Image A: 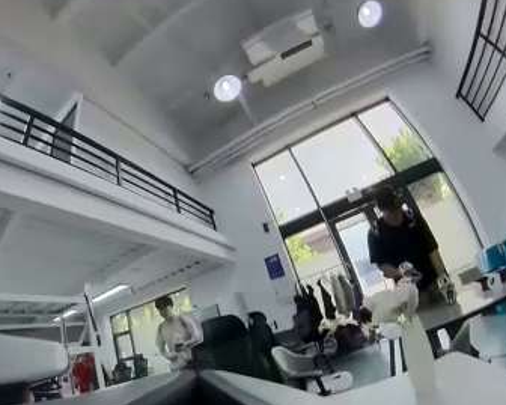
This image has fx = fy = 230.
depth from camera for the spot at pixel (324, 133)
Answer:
17.5ft.
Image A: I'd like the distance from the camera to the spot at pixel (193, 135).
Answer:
19.1ft.
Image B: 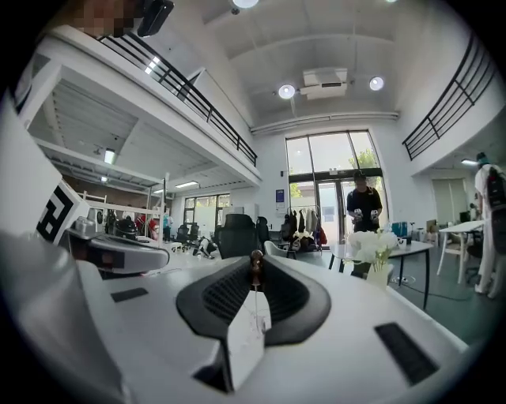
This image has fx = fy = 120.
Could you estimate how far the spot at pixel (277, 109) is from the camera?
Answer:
14.4ft.
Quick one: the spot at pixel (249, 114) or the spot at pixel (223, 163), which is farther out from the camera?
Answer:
The spot at pixel (249, 114).
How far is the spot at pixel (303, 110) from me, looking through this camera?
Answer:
12.9ft.
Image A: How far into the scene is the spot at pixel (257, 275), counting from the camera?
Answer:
14.3ft.
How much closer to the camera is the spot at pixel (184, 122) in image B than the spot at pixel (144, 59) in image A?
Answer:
7.8ft.
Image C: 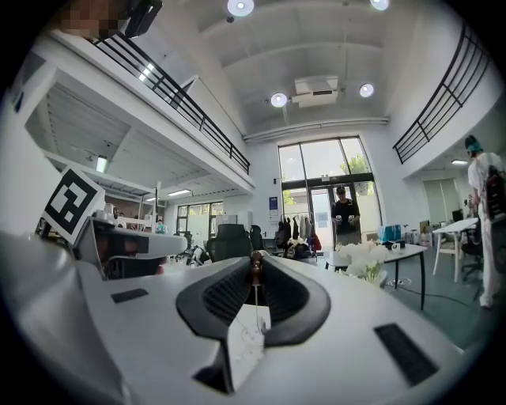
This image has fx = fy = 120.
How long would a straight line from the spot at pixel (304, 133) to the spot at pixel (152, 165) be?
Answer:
17.2ft.
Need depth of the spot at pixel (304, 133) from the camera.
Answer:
13.8ft.
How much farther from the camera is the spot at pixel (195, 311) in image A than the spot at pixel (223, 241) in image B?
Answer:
10.1ft.
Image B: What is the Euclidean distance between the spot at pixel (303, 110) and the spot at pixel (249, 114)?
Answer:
7.1ft.
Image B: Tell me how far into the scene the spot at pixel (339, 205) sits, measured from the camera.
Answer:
11.7ft.
